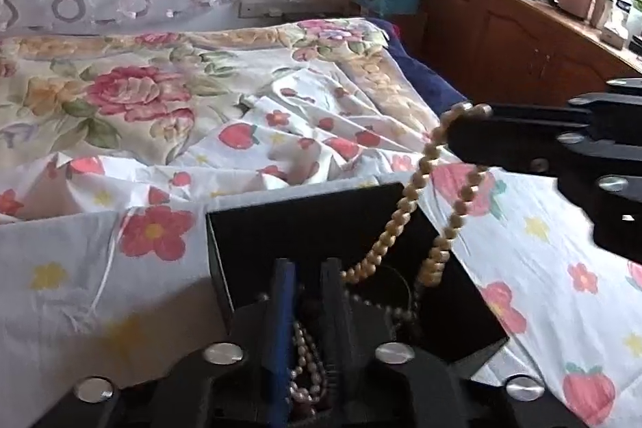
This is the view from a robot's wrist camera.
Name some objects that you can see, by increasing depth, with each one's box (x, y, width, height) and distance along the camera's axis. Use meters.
- silver jewelry: [289, 320, 38, 94]; 0.207 m
- black box: [207, 184, 299, 192]; 0.219 m

